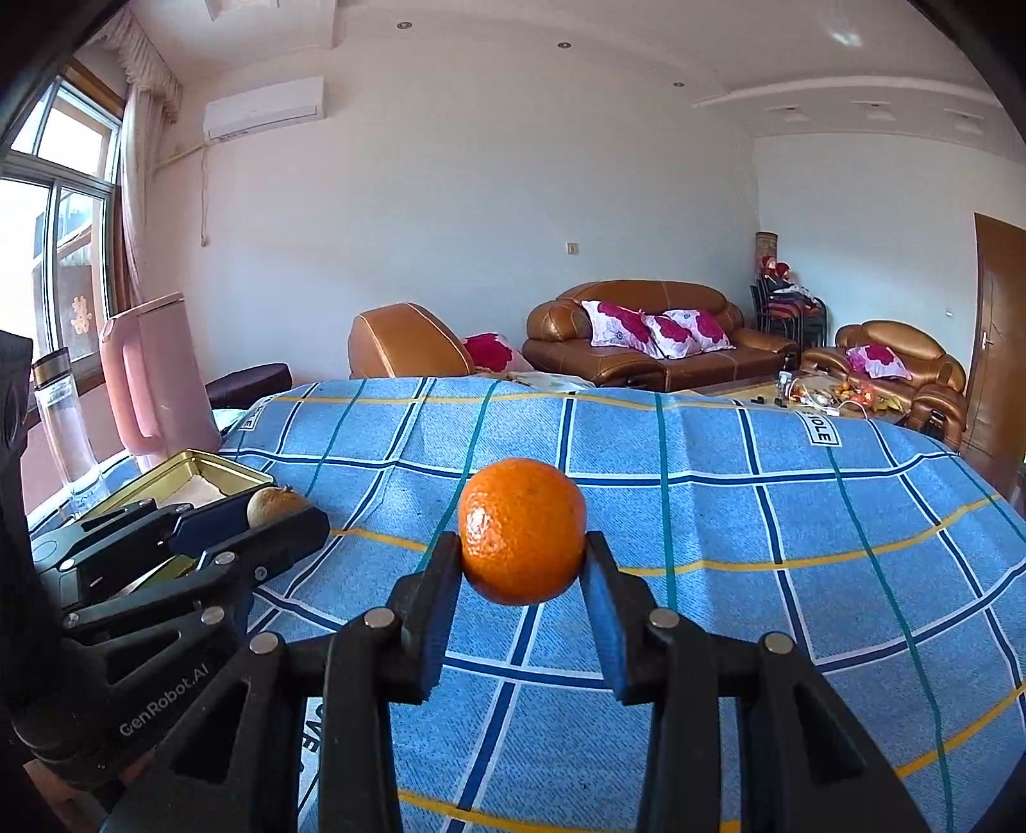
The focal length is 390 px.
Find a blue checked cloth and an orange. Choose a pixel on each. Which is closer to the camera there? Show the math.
Blue checked cloth: at (753, 525), depth ≈ 23.4 cm
Orange: at (521, 510), depth ≈ 10.5 cm
Depths: 10.5 < 23.4
Closer to the camera: orange
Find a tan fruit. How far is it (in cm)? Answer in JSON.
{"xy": [269, 504], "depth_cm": 12.9}
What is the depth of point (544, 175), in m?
2.352
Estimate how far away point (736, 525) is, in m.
0.239
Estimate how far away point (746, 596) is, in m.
0.190
